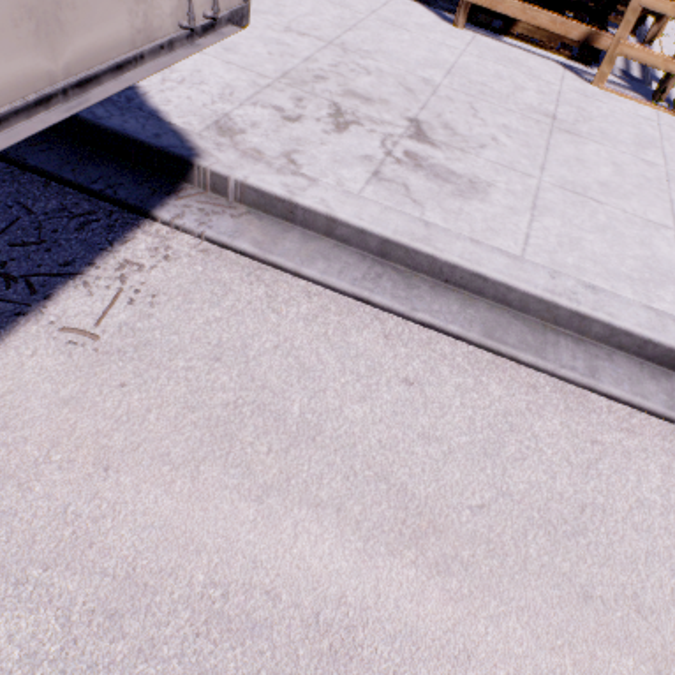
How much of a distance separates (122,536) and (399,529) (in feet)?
3.84

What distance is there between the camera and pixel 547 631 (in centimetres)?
246

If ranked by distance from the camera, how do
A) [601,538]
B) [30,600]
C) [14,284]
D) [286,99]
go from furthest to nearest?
[286,99] > [14,284] > [601,538] > [30,600]

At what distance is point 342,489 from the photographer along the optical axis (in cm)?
278

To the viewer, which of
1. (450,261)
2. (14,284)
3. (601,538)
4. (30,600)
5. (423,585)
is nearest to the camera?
(30,600)

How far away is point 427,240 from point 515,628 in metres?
2.30

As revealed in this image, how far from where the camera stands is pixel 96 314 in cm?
327

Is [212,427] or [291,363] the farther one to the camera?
[291,363]

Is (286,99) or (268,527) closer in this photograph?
(268,527)

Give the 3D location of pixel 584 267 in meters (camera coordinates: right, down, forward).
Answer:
(1.80, -0.51, 3.86)

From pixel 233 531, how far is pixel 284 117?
10.8 feet

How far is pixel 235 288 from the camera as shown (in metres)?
3.56

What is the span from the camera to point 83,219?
3.76 metres

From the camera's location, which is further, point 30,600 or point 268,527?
point 268,527

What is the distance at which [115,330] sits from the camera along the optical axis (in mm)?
3218

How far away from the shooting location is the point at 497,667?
2.35m

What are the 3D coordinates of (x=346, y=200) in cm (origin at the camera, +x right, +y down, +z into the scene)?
(8, -96, 388)

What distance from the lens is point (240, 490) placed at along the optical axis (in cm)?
271

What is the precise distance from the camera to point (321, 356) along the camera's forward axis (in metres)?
3.30

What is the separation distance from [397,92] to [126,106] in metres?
2.46

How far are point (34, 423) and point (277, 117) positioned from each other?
9.55 feet

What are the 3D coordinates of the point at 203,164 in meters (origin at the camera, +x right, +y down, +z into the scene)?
(-0.88, -1.19, 3.90)

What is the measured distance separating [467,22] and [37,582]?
7.69m
